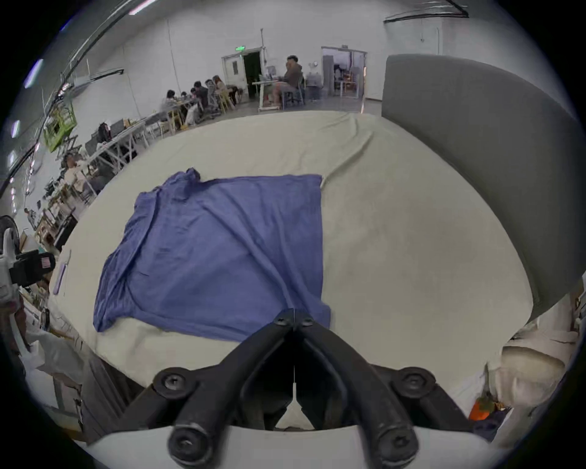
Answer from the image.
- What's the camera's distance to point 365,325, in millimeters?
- The camera is 202 millimeters from point 365,325.
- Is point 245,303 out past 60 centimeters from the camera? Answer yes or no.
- no
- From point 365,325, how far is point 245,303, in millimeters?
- That's roughly 171 millimeters.
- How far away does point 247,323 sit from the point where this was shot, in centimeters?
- Somewhere near 21.2 centimeters.
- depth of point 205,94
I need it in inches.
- Looks like 117.1 inches.
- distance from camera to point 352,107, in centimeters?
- Approximately 376.8 centimeters.
